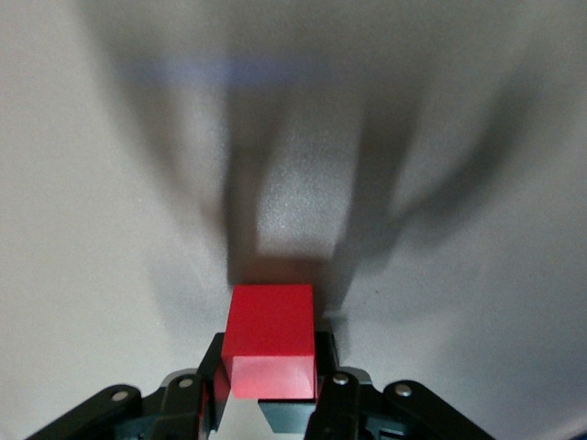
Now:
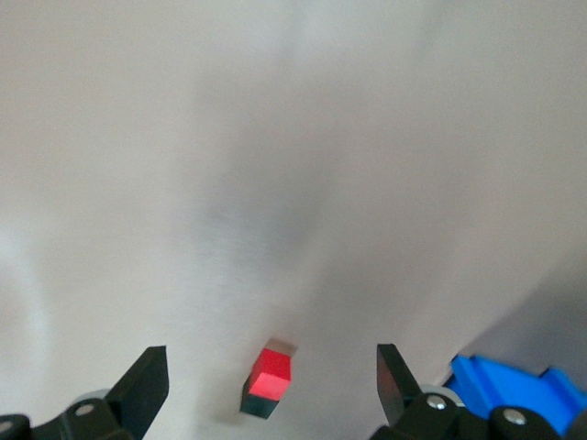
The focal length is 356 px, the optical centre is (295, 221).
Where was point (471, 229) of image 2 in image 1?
out of view
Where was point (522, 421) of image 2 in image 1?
on the gripper
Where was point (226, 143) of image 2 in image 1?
out of view
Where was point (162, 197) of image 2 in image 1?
out of view
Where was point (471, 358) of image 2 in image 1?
out of view
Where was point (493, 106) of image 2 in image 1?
out of view
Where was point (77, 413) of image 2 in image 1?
on the gripper
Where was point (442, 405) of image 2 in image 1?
on the gripper
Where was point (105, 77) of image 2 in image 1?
out of view
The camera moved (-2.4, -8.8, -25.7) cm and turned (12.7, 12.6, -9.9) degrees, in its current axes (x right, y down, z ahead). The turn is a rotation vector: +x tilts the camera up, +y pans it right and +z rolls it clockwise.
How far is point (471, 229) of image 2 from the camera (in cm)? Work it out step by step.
Match in image 1: out of view, so can't triangulate
Estimated depth: about 33.8 cm
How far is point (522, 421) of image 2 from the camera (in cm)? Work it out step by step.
Match in image 1: it moves with the camera, so can't triangulate
Estimated depth: about 9.2 cm
